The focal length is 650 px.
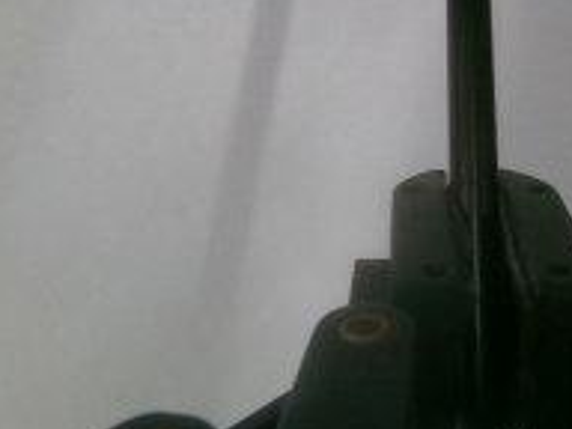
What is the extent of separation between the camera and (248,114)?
0.17 m

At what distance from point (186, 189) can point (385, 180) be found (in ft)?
0.16

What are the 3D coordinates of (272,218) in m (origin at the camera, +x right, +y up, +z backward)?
(-0.003, -0.001, -0.162)

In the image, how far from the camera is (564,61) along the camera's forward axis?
16.6 centimetres

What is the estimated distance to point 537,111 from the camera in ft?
0.54

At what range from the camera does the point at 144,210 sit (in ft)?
0.54

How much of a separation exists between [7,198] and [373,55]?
0.313 feet

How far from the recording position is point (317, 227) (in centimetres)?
16.2

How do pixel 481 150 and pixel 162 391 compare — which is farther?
pixel 162 391

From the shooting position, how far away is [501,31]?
0.17 metres

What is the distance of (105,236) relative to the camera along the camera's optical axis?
164mm

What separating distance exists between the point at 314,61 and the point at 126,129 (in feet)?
0.16

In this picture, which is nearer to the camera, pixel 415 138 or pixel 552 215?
pixel 552 215

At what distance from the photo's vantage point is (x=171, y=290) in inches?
6.32

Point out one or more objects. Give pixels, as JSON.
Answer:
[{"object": "handle", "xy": [466, 19]}]

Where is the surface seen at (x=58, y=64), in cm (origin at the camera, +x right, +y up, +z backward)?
(-5.5, 3.8, -17.2)

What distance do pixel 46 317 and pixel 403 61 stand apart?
0.349 ft

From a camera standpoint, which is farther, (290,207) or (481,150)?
(290,207)
